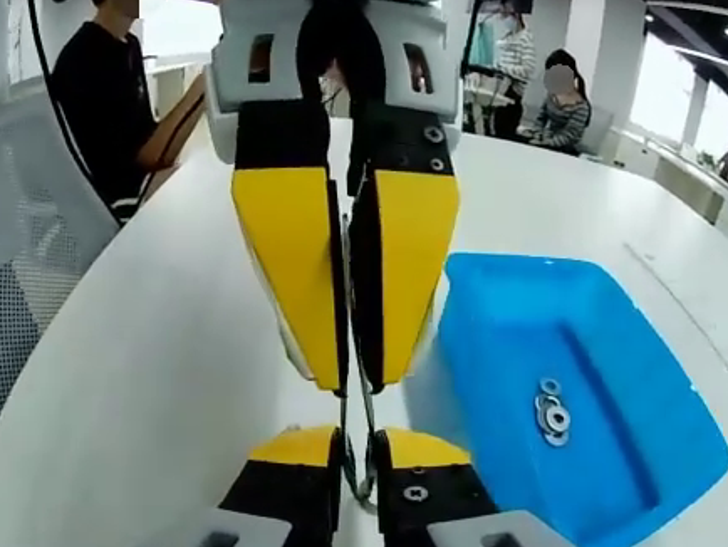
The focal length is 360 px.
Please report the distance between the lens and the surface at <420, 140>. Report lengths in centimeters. About 8.3 centimeters from the camera.
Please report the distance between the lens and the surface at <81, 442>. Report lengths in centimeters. About 11.7 centimeters from the camera.
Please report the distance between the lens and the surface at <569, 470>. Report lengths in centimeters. About 13.5 centimeters from the camera.
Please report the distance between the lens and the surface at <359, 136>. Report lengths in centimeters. About 8.7 centimeters from the camera.
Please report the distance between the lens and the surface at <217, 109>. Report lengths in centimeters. About 7.8 centimeters from the camera.
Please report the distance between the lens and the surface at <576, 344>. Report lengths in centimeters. About 20.9 centimeters from the camera.
